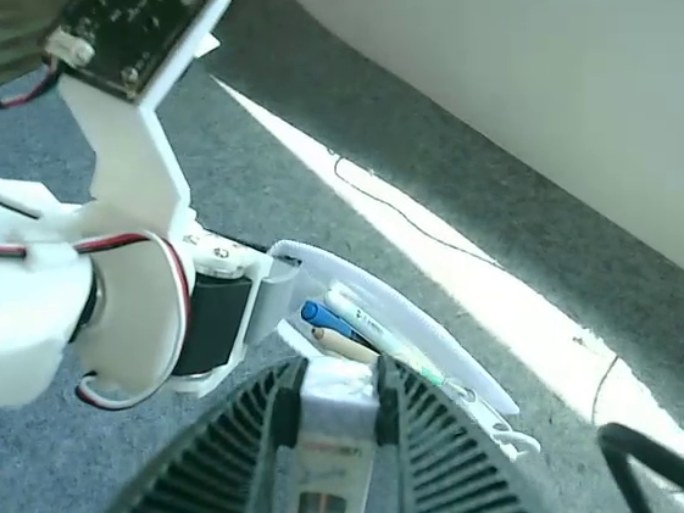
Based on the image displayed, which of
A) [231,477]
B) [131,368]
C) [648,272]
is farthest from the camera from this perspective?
[648,272]

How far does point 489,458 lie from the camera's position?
0.089m

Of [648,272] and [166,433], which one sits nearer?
[166,433]

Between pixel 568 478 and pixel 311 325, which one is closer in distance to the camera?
pixel 311 325

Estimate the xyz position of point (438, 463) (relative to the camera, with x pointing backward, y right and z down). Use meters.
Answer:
(-0.088, 0.016, 0.034)

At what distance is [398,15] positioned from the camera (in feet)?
1.885

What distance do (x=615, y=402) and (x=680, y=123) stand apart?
219 millimetres

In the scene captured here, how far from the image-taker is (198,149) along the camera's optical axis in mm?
547

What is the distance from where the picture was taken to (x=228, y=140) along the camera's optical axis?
0.555 metres

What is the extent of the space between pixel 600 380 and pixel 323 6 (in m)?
0.508

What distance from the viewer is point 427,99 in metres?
0.601

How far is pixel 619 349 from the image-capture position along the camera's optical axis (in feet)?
1.414

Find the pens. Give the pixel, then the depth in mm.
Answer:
(335, 323), 298 mm

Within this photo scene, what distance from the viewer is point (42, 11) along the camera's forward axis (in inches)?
25.34

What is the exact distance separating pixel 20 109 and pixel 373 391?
58.6 cm

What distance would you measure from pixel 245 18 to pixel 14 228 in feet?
1.956

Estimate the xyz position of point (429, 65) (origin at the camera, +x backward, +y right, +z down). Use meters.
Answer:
(-0.578, 0.092, -0.201)

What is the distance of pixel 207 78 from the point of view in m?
0.608
